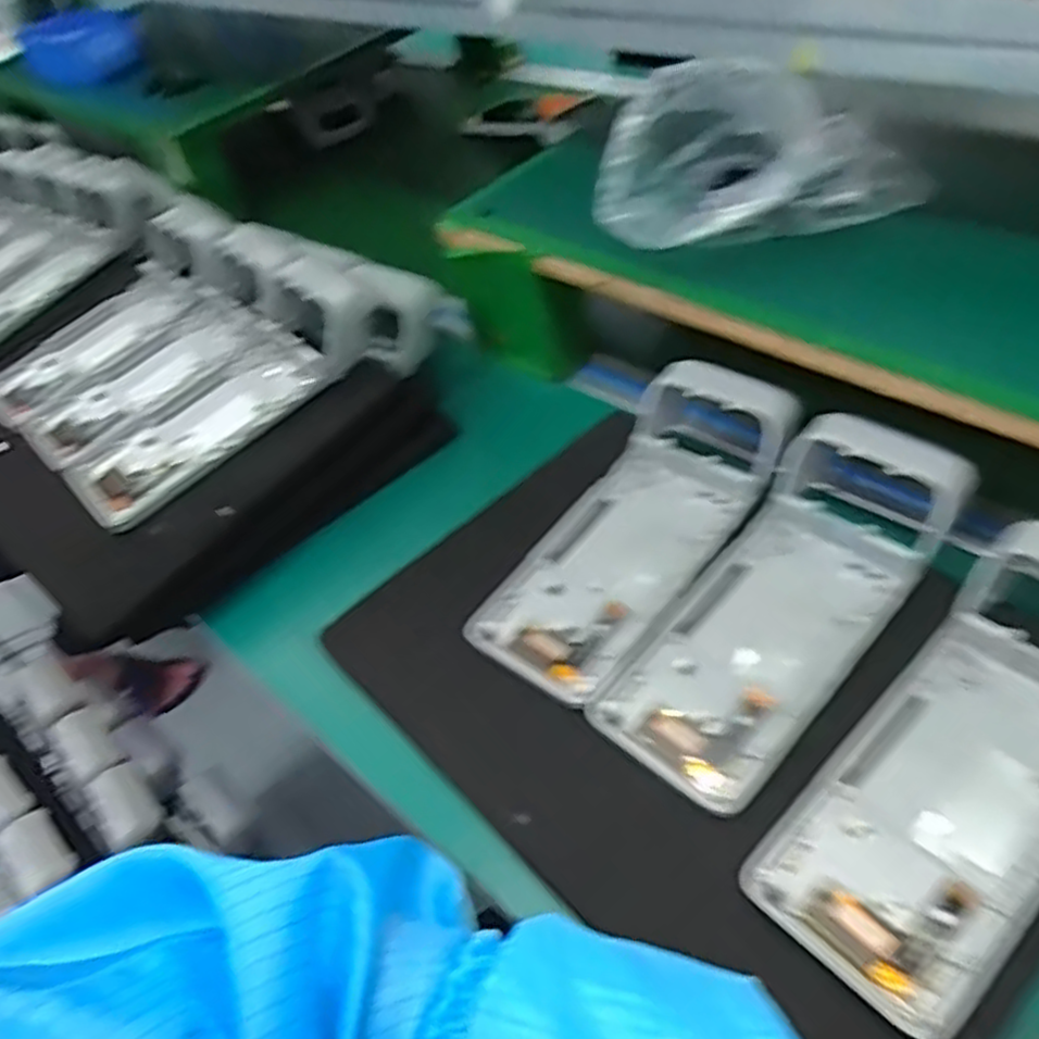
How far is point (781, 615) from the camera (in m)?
0.363
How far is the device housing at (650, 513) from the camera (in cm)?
44.1
